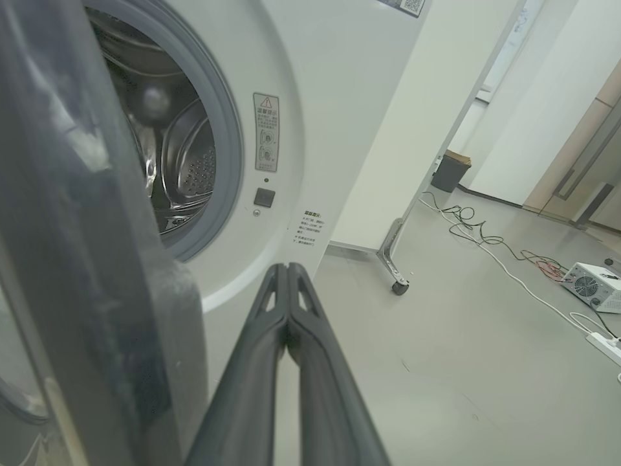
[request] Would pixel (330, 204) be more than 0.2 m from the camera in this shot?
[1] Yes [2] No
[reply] [1]
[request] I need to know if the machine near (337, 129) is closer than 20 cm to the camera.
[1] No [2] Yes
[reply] [1]
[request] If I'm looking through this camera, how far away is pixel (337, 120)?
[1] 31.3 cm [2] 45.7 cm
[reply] [1]
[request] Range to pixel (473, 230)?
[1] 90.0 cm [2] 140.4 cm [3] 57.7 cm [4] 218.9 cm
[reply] [4]
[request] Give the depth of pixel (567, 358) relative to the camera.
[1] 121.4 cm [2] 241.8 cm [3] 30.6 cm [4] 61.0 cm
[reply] [1]
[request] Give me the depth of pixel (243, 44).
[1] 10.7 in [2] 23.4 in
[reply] [1]
